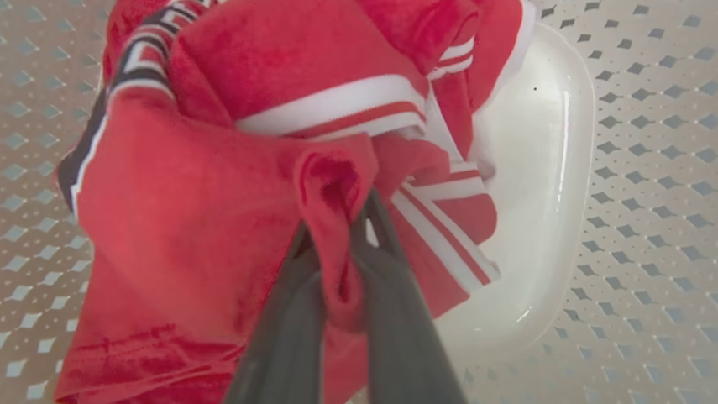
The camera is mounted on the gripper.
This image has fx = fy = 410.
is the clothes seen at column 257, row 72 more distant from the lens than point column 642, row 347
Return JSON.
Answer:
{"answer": false}
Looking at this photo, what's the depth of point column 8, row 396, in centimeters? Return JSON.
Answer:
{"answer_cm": 15.3}
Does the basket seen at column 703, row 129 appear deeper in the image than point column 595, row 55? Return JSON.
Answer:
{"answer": false}
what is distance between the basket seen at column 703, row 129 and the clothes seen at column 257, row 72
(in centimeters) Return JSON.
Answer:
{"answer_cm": 16.7}
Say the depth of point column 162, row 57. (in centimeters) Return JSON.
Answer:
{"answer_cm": 12.9}
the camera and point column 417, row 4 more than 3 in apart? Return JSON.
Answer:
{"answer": true}
